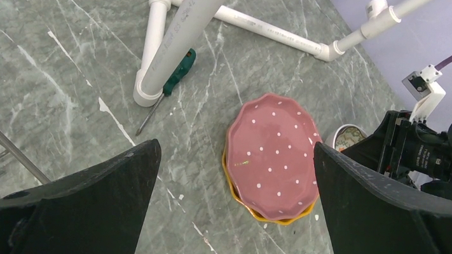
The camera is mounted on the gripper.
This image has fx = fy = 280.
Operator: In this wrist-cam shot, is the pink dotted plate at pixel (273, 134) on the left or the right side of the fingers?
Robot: Right.
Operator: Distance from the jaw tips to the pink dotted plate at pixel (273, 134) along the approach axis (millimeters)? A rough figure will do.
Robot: 178 millimeters.
